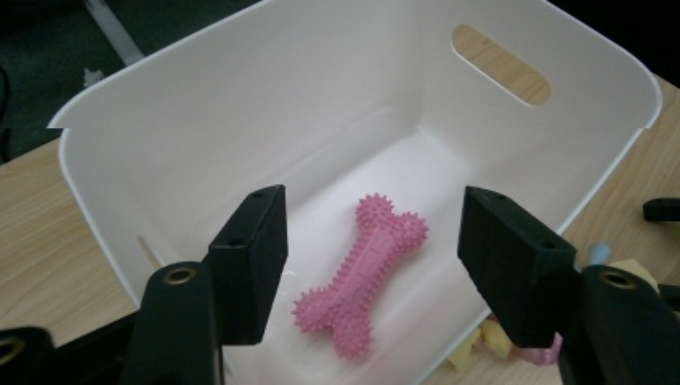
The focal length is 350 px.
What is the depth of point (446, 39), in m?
0.266
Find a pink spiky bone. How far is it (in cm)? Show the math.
Pixel: (361, 271)
Opposite edges: (330, 331), (395, 212)
Size in pixels = sqrt((395 - 330)^2 + (331 - 212)^2) = 136 px
True size: about 9.6 cm
Depth = focal length * true size / size in pixels = 350 * 9.6 / 136 = 24.7 cm
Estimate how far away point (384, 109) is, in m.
0.327
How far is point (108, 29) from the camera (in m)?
1.226
